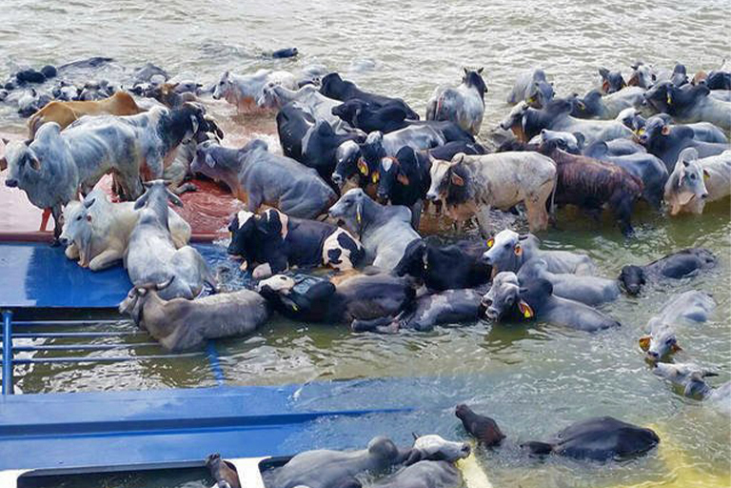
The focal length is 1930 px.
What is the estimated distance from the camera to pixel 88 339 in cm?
1239

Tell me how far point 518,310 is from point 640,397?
1.53m

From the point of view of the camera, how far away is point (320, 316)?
1293 centimetres

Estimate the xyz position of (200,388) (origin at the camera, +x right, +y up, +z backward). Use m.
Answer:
(-0.96, -0.84, -11.24)

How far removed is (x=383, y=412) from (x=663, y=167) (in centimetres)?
662

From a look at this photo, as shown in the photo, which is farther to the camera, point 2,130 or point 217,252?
point 2,130

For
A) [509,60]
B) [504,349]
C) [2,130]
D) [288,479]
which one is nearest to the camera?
[288,479]

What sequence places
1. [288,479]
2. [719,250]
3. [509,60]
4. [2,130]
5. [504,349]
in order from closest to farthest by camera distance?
[288,479], [504,349], [719,250], [2,130], [509,60]

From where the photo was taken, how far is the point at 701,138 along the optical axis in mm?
18705

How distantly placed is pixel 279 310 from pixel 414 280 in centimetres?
102

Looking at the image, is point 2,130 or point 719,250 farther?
point 2,130

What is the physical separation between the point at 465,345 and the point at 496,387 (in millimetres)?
985

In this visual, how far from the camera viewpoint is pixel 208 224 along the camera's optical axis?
15.4 meters

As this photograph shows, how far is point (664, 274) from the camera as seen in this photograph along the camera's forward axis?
1438 centimetres

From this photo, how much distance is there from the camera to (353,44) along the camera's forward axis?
88.9 feet

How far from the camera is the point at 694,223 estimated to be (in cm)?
1665

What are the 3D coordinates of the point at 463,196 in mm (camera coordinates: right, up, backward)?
(774, 374, -15306)

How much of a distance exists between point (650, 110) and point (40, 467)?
483 inches

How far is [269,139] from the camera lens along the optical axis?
18978 millimetres

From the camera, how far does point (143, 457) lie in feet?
32.8

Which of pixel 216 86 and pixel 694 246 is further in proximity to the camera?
pixel 216 86

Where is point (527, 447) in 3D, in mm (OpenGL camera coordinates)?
(876, -1097, -10414)

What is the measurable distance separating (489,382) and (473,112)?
728 centimetres
